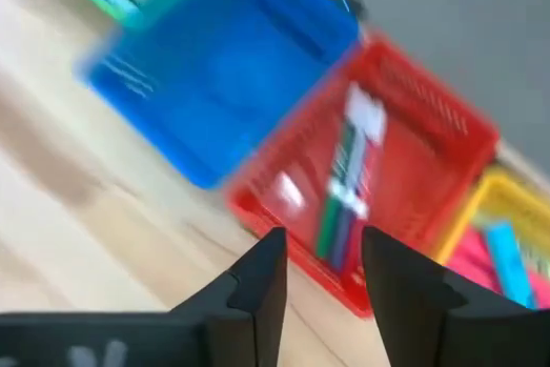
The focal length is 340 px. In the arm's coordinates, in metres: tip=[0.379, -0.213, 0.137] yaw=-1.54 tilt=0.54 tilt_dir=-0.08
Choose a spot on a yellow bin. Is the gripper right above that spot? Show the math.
Yellow bin: at (527, 250)
Where the gripper would land: (292, 240)
Error right in the picture: about 0.173 m
Error up in the picture: about -0.007 m
Picture right, in the arm's axes = (cos(yaw), sin(yaw)) = (cos(-1.54), sin(-1.54)) = (0.031, -1.000)
Picture up, in the arm's axes = (-sin(yaw), cos(yaw)) = (1.000, 0.031)
Move = error right * picture right + error up * picture up = 0.173 * (0.031, -1.000) + (-0.007) * (1.000, 0.031) = (-0.002, -0.173) m
Target = tip + move = (0.379, -0.213) + (-0.002, -0.173) = (0.377, -0.386) m
Length of the move = sqrt((-0.002)^2 + (-0.173)^2) = 0.173 m
Lined up (within 0.02 m)? 0.173 >= 0.02, so no
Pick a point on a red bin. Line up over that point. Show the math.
Red bin: at (406, 156)
Where the gripper would land: (292, 240)
Error right in the picture: about 0.091 m
Error up in the picture: about 0.067 m
Picture right, in the arm's axes = (cos(yaw), sin(yaw)) = (cos(-1.54), sin(-1.54)) = (0.031, -1.000)
Picture up, in the arm's axes = (-sin(yaw), cos(yaw)) = (1.000, 0.031)
Move = error right * picture right + error up * picture up = 0.091 * (0.031, -1.000) + 0.067 * (1.000, 0.031) = (0.070, -0.089) m
Target = tip + move = (0.379, -0.213) + (0.070, -0.089) = (0.449, -0.302) m
Length of the move = sqrt(0.070^2 + (-0.089)^2) = 0.113 m
Lined up to begin with (within 0.02 m)? 0.113 >= 0.02, so no
